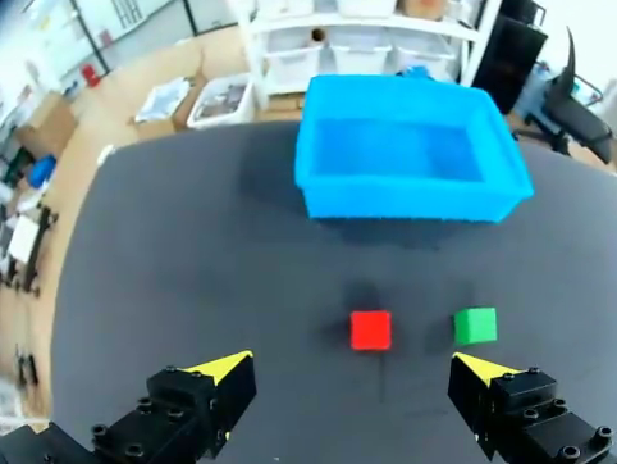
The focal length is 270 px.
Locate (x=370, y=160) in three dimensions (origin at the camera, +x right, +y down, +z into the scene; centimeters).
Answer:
(7.1, -8.5, 30.7)

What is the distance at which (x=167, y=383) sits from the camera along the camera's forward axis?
6.8cm

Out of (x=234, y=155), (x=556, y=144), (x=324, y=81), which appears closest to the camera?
(x=324, y=81)

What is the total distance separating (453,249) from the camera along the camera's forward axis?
250 millimetres

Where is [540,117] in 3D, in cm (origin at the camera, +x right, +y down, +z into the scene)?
(143.3, -80.5, 113.9)

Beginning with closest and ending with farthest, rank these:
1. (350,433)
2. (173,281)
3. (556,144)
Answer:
1. (350,433)
2. (173,281)
3. (556,144)

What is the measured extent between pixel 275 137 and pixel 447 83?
0.23 m

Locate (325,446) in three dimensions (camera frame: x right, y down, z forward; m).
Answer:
(0.007, 0.189, 0.184)

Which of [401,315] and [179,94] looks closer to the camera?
[401,315]

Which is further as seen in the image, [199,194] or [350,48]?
[350,48]

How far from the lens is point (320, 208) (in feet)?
0.86

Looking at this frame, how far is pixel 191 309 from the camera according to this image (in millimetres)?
252

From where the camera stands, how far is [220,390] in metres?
0.08

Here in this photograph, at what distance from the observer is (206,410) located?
6.6cm

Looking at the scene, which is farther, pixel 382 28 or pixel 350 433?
pixel 382 28

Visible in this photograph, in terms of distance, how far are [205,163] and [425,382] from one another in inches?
14.16

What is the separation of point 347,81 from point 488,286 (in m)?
0.28

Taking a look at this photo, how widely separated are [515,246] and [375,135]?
0.22 m

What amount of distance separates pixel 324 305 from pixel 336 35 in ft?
4.71

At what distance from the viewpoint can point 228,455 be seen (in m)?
0.18

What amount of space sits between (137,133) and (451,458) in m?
1.78

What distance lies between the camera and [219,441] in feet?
0.22

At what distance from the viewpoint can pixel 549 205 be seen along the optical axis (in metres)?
0.26
